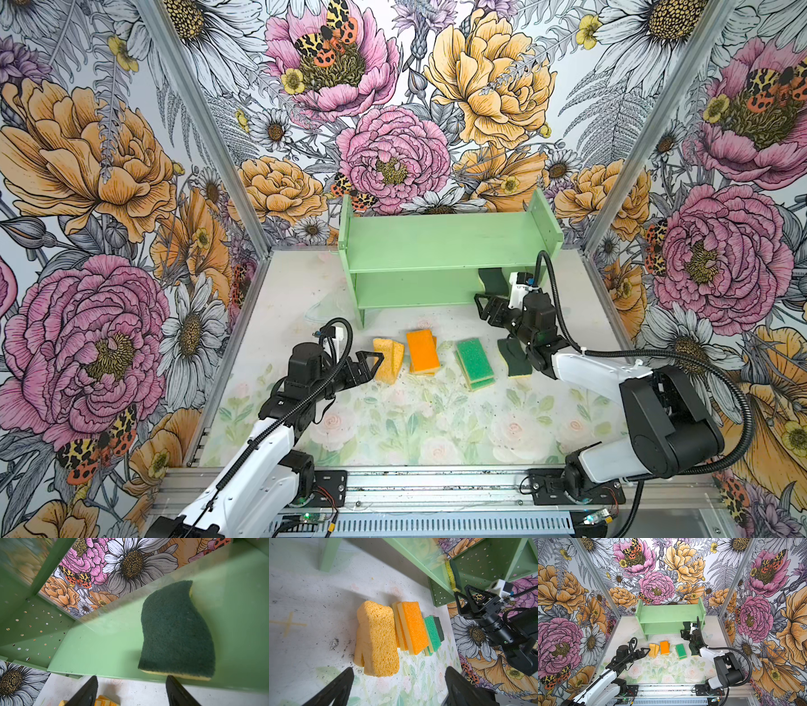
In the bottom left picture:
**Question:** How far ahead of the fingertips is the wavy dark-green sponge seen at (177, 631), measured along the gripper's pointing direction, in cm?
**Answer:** 1.8 cm

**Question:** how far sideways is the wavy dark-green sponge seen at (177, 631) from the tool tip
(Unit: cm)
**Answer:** right 4.6 cm

